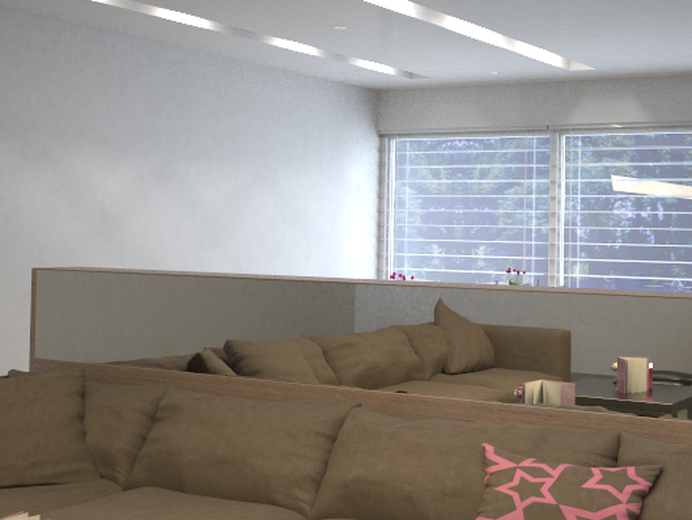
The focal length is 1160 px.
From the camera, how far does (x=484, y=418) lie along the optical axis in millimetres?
3288

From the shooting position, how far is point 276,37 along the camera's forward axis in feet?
26.6

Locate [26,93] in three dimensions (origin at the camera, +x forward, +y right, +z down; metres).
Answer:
(7.51, -2.03, -1.06)

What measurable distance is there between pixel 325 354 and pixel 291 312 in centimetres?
18

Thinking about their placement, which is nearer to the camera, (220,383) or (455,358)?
(455,358)

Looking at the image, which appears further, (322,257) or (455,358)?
(322,257)

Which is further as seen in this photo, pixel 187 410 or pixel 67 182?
pixel 67 182

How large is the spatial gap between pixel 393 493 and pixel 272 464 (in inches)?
16.4

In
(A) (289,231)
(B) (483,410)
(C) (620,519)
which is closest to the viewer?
(C) (620,519)

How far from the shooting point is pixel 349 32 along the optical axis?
307 inches

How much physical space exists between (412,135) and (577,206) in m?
1.78

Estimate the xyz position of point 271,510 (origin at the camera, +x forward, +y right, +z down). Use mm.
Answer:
(3206, -200, 677)

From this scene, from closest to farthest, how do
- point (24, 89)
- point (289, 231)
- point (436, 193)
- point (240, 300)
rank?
point (240, 300) < point (24, 89) < point (289, 231) < point (436, 193)

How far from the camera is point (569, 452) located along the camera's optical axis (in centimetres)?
287

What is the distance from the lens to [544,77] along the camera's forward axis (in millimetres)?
9823

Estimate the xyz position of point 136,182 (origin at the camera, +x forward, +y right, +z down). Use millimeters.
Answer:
(8367, -1487, -555)

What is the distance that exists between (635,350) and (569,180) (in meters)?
7.14

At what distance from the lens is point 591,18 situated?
7.04 m

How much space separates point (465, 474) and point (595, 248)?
7.36 m

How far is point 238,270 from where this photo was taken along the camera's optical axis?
937 cm

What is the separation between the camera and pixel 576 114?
32.6ft

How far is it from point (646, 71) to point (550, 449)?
22.8ft

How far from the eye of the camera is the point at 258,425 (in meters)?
3.35
